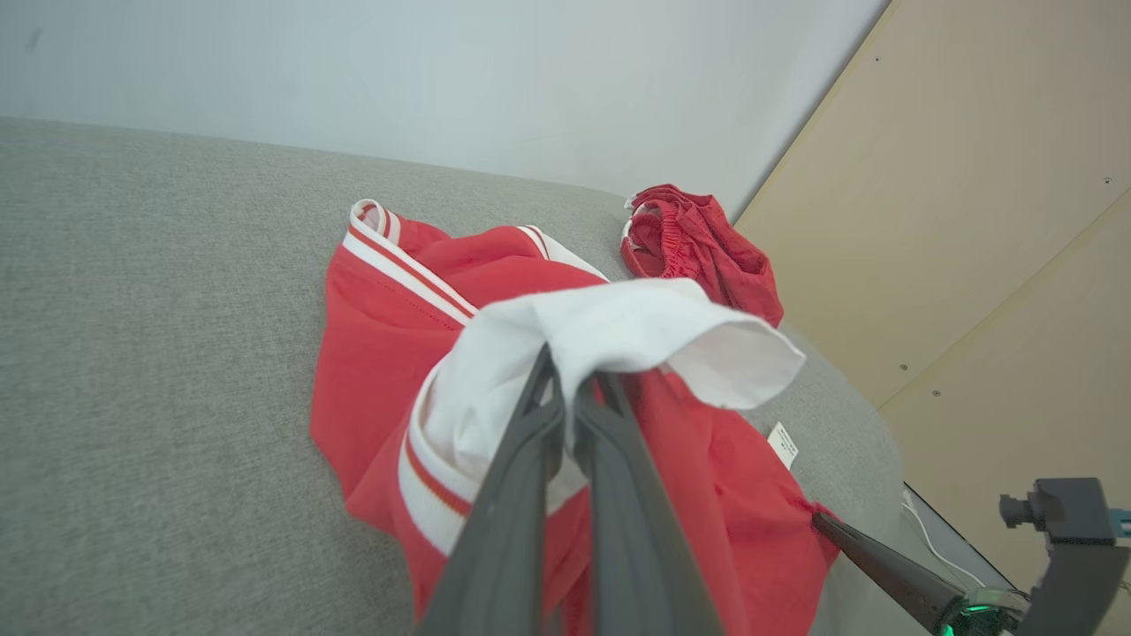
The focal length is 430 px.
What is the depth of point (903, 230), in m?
0.918
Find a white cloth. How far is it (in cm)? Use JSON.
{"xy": [633, 325], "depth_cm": 8.8}
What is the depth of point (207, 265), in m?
0.186
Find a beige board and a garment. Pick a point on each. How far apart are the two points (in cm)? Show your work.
Beige board: at (932, 191), depth ≈ 87.1 cm
Garment: at (681, 241), depth ≈ 35.6 cm
Difference in the image plane ≈ 71.5 cm
Depth difference = 87.1 - 35.6 = 51.5 cm
Total distance = √(difference in the image plane² + depth difference²) = √(71.5² + 51.5²) = 88.1 cm
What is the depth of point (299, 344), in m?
0.179
